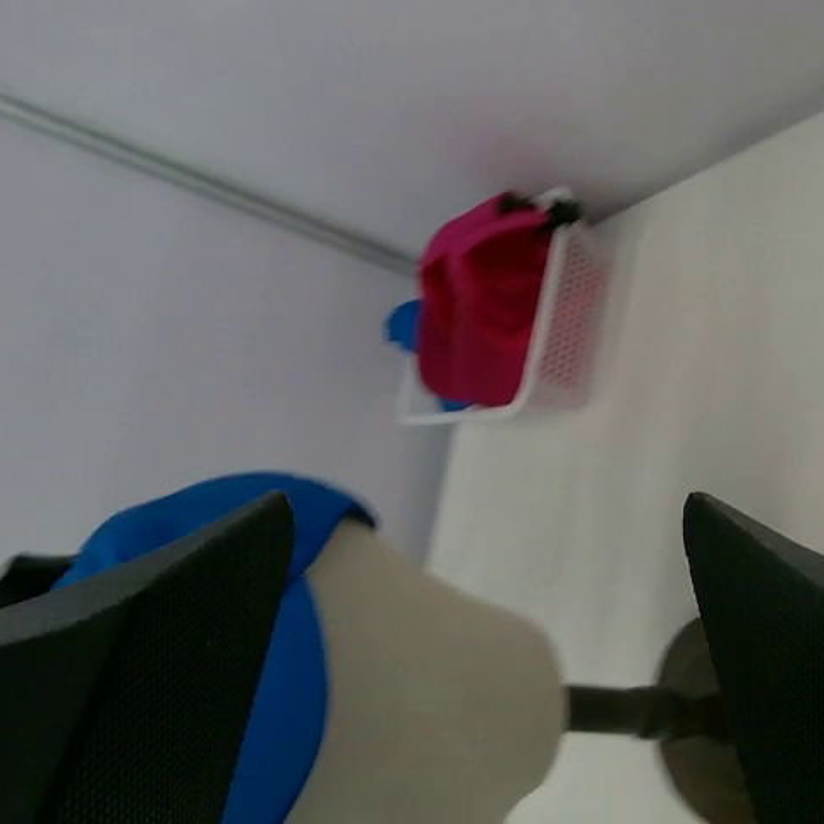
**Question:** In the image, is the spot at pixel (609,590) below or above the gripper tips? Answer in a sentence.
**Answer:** In the image, the spot at pixel (609,590) is below the gripper tips.

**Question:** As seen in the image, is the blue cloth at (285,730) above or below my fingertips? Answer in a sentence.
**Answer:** The blue cloth at (285,730) appears below the fingertips in the image.

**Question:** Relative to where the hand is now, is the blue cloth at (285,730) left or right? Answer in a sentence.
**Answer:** The answer is left.

